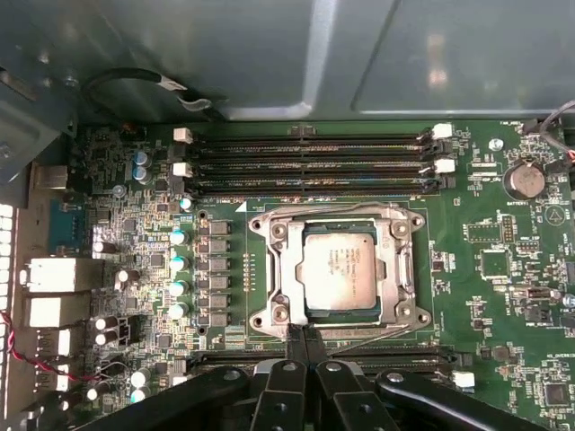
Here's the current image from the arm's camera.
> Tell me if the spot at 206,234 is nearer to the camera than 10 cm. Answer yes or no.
no
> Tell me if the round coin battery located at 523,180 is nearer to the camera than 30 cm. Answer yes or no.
yes
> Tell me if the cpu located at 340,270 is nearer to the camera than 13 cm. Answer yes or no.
no
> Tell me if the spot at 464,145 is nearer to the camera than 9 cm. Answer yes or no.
no
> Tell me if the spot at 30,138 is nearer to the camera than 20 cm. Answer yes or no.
yes
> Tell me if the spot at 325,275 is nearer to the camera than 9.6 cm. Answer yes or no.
no
